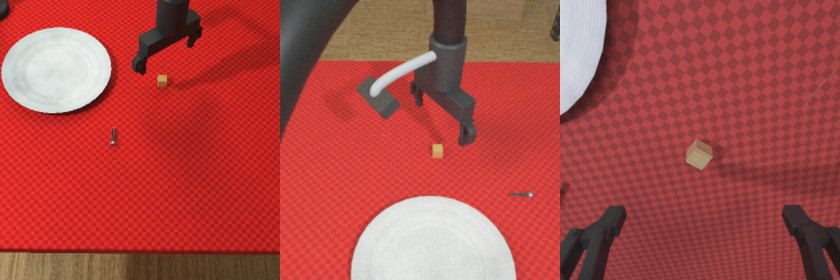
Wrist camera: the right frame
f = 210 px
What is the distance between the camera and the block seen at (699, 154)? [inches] I'd say 7.7 inches.
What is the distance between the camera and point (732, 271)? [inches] I'd say 12.9 inches.
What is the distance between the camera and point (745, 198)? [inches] I'd say 9.8 inches.
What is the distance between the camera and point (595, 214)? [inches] I'd say 10.1 inches.
